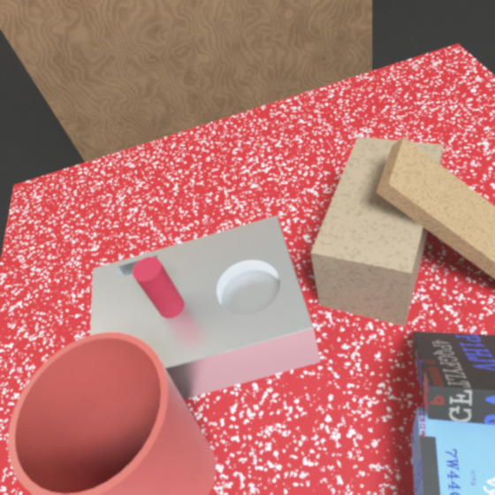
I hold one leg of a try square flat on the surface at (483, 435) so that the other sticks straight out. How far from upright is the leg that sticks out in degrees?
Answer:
0°.
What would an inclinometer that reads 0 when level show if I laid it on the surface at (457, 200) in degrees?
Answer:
40°.
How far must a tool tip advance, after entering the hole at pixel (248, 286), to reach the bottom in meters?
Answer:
0.012m.
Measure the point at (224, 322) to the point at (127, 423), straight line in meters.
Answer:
0.079m.
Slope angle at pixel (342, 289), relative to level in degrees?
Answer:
90°.
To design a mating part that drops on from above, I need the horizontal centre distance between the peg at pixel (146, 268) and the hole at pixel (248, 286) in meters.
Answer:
0.051m.
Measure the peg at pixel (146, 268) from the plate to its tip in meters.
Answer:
0.043m.
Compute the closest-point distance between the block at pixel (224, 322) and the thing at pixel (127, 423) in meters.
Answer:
0.015m.
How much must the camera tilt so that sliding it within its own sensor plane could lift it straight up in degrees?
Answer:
50°.
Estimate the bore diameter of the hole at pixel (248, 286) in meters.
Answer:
0.041m.
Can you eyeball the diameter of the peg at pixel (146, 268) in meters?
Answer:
0.017m.
